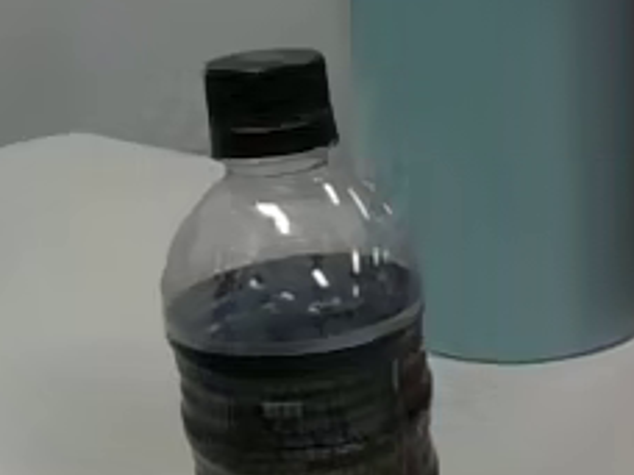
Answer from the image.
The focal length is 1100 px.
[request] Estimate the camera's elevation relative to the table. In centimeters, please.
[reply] About 22.6 cm
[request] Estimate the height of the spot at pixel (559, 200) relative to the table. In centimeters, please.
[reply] About 7.8 cm
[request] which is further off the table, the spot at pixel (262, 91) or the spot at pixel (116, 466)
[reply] The spot at pixel (262, 91)
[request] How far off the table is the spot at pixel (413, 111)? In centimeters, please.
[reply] About 11.9 cm
